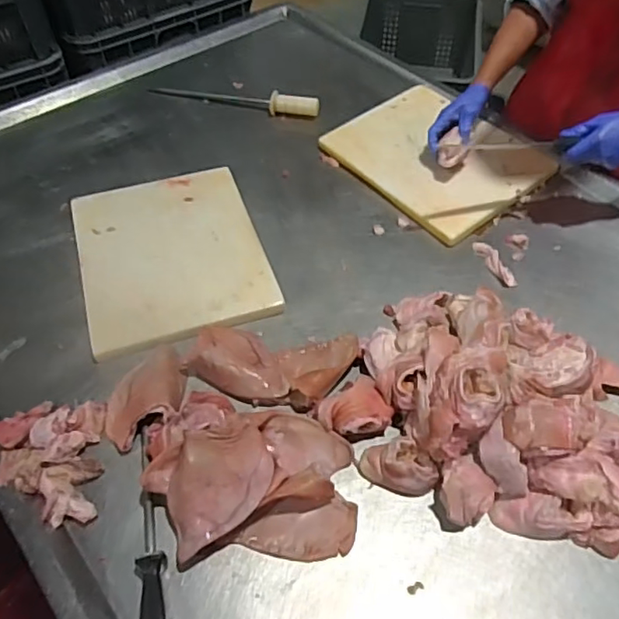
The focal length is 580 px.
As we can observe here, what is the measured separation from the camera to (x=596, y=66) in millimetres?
1005

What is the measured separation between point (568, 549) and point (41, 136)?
1.199m

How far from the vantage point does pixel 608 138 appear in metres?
0.913

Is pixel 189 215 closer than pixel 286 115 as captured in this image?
Yes

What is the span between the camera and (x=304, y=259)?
3.314ft

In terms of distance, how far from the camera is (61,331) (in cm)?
90.5

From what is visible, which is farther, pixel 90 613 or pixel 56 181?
pixel 56 181

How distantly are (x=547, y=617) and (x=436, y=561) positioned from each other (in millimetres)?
134

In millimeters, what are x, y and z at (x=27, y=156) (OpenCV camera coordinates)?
(-567, -308, 1165)

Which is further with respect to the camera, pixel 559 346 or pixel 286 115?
pixel 286 115

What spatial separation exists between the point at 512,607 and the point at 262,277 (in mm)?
579

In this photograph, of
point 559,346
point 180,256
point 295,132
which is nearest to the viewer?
point 559,346

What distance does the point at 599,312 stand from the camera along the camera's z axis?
0.936m

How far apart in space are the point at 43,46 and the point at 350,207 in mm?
780

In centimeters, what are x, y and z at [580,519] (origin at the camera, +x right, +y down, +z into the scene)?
(32.9, 25.4, 70.2)

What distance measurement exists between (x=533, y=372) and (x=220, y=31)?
119.3 centimetres

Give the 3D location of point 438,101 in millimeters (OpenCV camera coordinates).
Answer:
(273, -438, 1219)

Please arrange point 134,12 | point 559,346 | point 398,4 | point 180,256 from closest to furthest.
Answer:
1. point 559,346
2. point 180,256
3. point 134,12
4. point 398,4

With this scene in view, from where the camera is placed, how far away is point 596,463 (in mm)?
729

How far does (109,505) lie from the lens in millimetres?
739

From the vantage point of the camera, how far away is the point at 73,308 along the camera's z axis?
0.925 meters

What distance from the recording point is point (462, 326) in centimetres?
80.1

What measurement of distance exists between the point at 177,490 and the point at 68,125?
88.1cm
